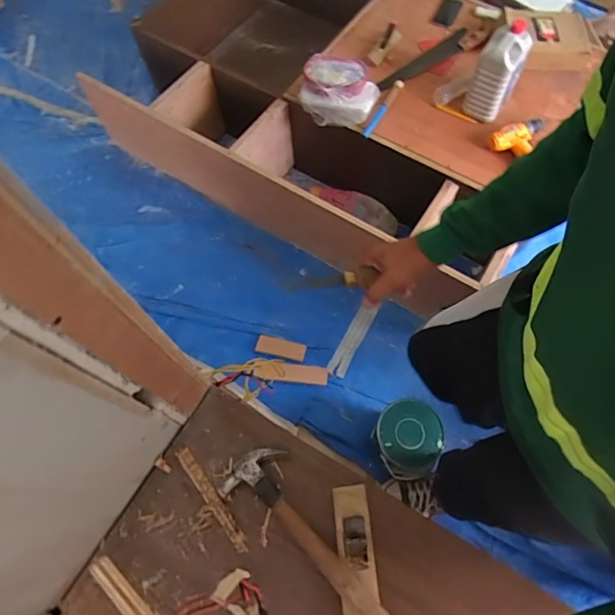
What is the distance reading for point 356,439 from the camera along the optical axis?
136.1 centimetres

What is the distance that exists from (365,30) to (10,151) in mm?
1384

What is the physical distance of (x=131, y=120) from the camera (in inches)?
60.31

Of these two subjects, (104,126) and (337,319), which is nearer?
(337,319)

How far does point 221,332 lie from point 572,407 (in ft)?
4.116

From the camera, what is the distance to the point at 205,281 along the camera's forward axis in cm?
158.4

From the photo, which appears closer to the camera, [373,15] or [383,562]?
[383,562]

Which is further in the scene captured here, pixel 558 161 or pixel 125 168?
pixel 125 168

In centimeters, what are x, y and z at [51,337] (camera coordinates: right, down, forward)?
(-20.5, 2.3, 38.8)

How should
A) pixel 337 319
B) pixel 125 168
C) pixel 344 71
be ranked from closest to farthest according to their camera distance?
pixel 344 71 → pixel 337 319 → pixel 125 168

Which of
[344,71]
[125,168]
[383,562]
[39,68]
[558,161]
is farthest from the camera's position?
[39,68]

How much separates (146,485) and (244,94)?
1479mm

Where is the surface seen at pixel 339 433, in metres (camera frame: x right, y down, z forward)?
(0.096, 0.365, 1.365)

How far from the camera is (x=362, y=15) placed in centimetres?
151.7

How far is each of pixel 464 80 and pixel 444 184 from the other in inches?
14.50

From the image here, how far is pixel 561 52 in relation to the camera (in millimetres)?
1368

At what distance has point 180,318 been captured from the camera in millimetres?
1514

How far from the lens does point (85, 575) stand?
0.667 m

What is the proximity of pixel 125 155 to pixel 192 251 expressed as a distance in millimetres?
516

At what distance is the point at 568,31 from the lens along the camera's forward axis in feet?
4.463

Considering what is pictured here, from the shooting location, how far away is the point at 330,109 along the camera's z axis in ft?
4.460

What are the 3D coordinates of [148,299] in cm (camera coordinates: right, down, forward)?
(-51.2, -2.8, 153.1)

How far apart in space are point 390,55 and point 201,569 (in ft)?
4.998
